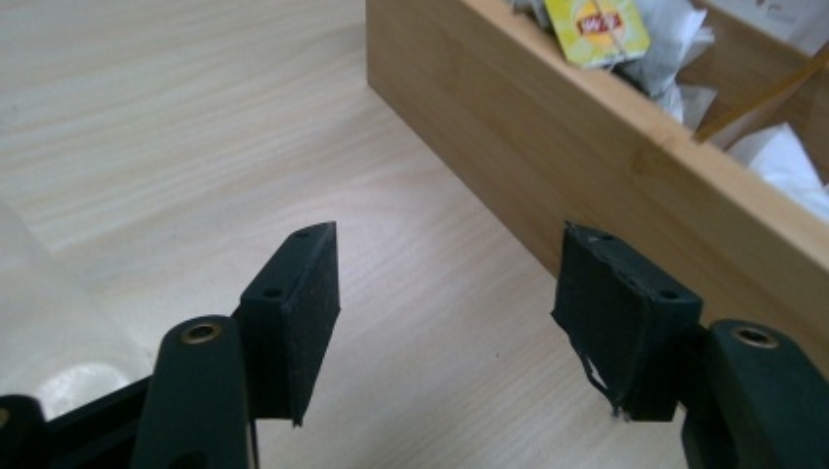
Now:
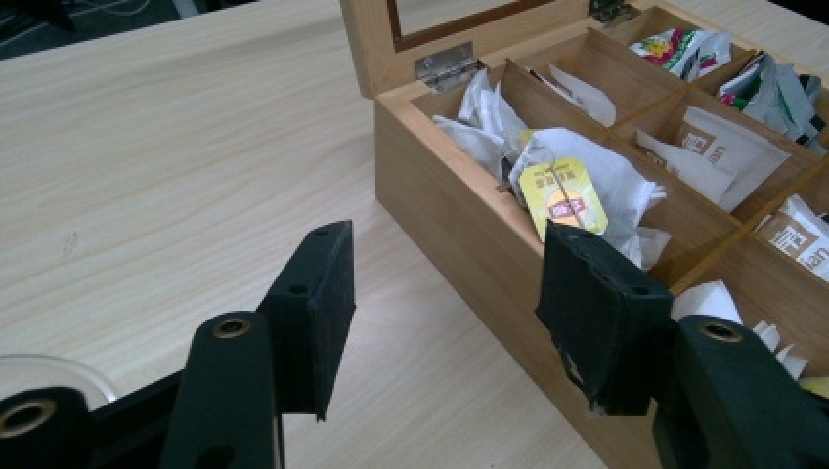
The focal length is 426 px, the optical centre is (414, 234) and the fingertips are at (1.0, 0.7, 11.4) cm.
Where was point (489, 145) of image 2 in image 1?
out of view
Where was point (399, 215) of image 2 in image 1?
[392, 95]
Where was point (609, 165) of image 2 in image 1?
out of view
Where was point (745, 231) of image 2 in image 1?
[818, 65]
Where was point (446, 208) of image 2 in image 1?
[448, 57]
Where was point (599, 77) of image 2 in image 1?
out of view
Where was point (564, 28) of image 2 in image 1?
out of view
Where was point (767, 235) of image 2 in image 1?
out of view
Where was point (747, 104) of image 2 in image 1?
out of view
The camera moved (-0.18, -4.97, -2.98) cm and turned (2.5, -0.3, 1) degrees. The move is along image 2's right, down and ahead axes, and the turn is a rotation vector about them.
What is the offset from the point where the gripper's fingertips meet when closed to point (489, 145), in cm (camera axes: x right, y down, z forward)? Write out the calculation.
In image 1: out of view, so can't triangulate
Estimated depth ≈ 18.9 cm
Right of the camera = (x - centre x) * depth / focal length = (489 - 414) * 18.9 / 426 = 3.3 cm
Down from the camera = (y - centre y) * depth / focal length = (145 - 234) * 18.9 / 426 = -3.9 cm
From the fingertips = (right, down, depth) - fingertips = (3.3, -3.9, 18.9) - (1.0, 0.7, 11.4) = (2.3, -4.6, 7.5) cm
Between the fingers? no
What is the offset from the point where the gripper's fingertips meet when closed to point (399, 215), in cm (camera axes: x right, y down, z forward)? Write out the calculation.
In image 1: (392, 95)
Lens distortion: small
Without the rotation = (392, 95) rotated by (-2.5, 0.3, -1) degrees = (392, 116)
Parallax in y = 116 - 215 = -99 px
Pixels from centre = 116 - 234 = -118 px
Depth = (focal length * move down - pixels from centre * move ahead) / parallax = (426 * (-4.97) - (-118) * (-2.98)) / (-99) = (-2117.22 - 351.64) / (-99) = -2468.86 / (-99) = 24.9 cm
Right of the camera = (x - centre x) * depth / focal length = (399 - 414) * 24.9 / 426 = -0.9 cm
Down from the camera = (y - centre y) * depth / focal length = (215 - 234) * 24.9 / 426 = -1.1 cm
From the fingertips = (right, down, depth) - fingertips = (-0.9, -1.1, 24.9) - (1.0, 0.7, 11.4) = (-1.9, -1.8, 13.5) cm
Between the fingers? no
